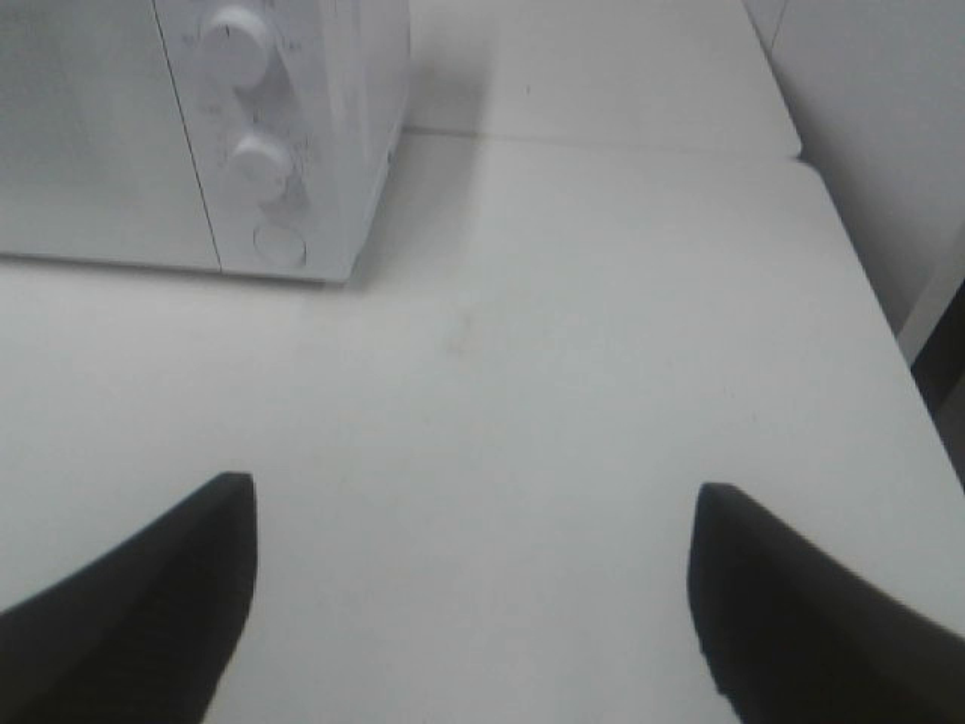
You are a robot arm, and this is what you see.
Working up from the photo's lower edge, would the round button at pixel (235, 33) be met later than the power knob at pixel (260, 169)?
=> Yes
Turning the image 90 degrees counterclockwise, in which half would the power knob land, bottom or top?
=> Bottom
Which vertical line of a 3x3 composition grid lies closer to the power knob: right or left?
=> Left
